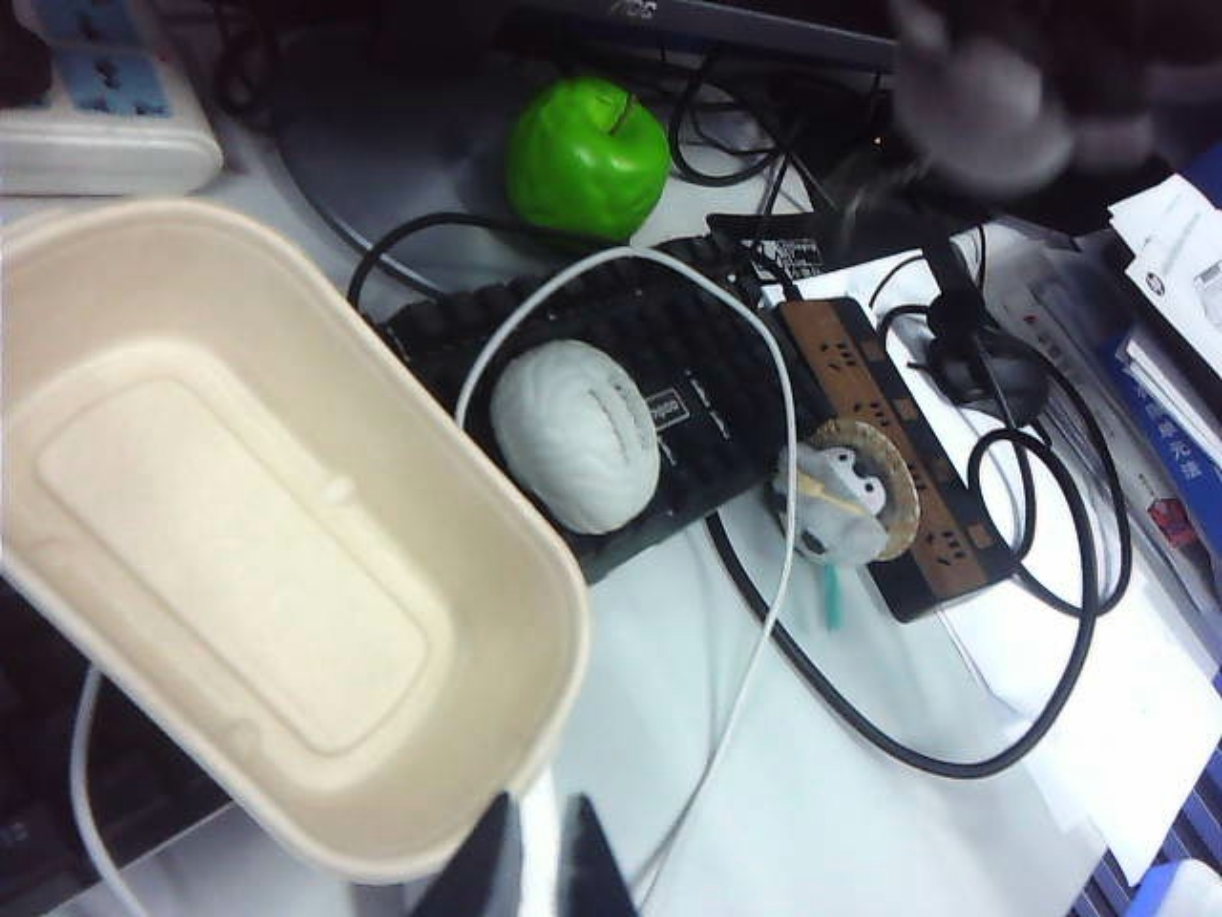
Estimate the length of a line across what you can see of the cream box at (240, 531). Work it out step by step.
Physical span ~ 11.0 cm
Endpoints: (94, 664), (412, 377)
Apparent span = sqrt((412 - 94)**2 + (664 - 377)**2) = 428 px
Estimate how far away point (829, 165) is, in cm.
68.6
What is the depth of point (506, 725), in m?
0.26
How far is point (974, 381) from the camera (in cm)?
60.4
